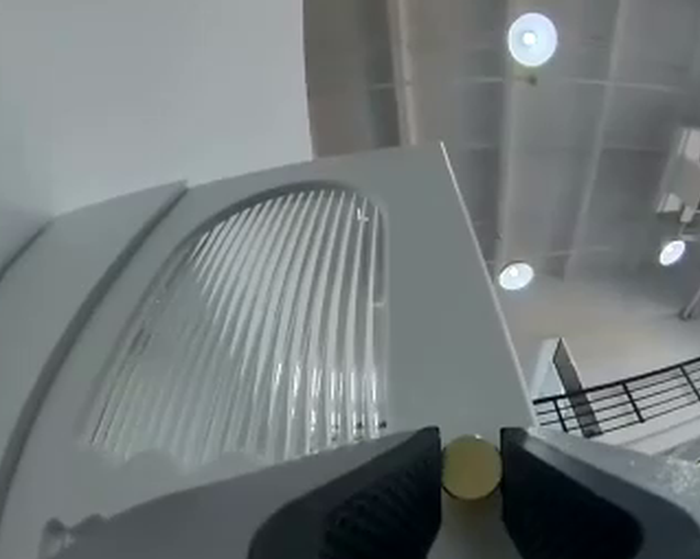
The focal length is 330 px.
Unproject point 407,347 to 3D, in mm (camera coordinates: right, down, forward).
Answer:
(24, 30, 143)

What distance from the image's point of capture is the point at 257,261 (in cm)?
21.4

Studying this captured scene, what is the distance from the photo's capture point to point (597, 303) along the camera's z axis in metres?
5.047

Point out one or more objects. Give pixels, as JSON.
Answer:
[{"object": "cabinet door", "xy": [253, 332]}]

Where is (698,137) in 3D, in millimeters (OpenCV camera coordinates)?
(4391, -1962, 2518)

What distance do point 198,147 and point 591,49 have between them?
4.775 metres

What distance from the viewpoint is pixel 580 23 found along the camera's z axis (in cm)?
280.1

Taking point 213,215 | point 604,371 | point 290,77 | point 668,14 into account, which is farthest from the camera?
point 604,371

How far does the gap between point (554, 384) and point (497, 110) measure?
526.1cm

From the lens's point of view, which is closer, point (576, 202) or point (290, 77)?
point (290, 77)

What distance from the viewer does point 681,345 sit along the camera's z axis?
12.476ft

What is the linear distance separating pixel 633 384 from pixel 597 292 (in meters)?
2.029

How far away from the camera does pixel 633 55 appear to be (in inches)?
108.32

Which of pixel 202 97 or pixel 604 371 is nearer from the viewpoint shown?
pixel 202 97

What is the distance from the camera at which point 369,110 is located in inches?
170.17

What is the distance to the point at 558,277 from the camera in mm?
5461

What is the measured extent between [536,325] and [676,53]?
508.4cm

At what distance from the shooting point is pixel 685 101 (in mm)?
2798
